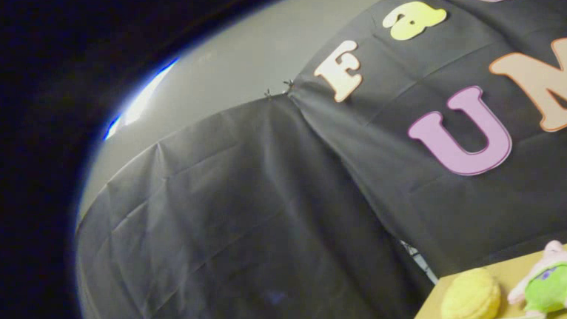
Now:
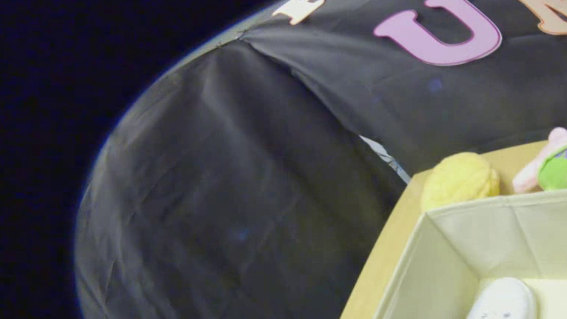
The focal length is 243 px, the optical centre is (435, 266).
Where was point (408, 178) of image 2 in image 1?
[435, 279]
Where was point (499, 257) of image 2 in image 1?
out of view
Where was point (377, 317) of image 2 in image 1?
out of view
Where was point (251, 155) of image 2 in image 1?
[308, 245]
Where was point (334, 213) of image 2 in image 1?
[373, 304]
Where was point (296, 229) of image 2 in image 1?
[341, 314]
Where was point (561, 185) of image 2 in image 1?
[536, 301]
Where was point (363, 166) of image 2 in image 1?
[399, 266]
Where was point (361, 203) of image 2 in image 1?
[396, 297]
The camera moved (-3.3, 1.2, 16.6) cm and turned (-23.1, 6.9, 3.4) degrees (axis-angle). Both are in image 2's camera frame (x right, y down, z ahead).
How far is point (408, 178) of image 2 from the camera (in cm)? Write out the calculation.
Match in image 1: (435, 279)
Lens distortion: too large to triangulate
Estimated depth ≈ 86.9 cm
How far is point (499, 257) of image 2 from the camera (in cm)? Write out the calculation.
Match in image 1: out of view, so can't triangulate
Estimated depth ≈ 28.7 cm
